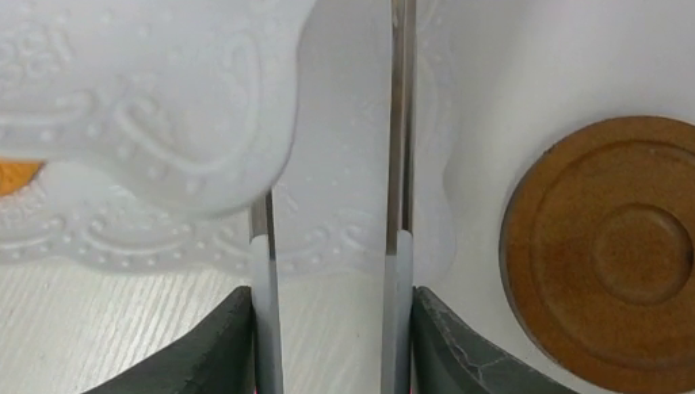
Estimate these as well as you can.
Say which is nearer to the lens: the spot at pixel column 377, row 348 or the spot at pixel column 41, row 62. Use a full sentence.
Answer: The spot at pixel column 377, row 348 and the spot at pixel column 41, row 62 differ in depth, and the closer of them is the spot at pixel column 41, row 62.
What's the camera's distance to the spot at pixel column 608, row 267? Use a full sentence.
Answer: The estimated depth of the spot at pixel column 608, row 267 from the camera is 22.8 centimetres.
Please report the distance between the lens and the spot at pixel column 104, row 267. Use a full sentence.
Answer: The spot at pixel column 104, row 267 sits 22.9 centimetres from the camera.
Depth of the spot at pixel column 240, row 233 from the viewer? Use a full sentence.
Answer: In camera coordinates, the spot at pixel column 240, row 233 has a depth of 23.0 centimetres.
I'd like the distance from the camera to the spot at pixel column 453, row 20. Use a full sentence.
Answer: The camera sees the spot at pixel column 453, row 20 at a depth of 24.7 centimetres.
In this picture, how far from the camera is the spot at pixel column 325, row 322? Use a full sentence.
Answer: Looking through the camera, the spot at pixel column 325, row 322 is about 23.3 centimetres away.
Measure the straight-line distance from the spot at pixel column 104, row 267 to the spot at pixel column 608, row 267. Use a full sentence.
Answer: A straight line from the spot at pixel column 104, row 267 to the spot at pixel column 608, row 267 would be 19.8 centimetres long.
